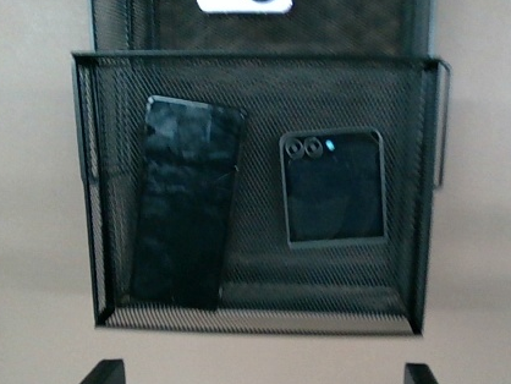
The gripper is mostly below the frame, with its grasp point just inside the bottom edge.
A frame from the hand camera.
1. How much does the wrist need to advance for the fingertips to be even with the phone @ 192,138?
18.8 cm
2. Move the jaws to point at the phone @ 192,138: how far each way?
left: 6.5 cm and up: 8.4 cm
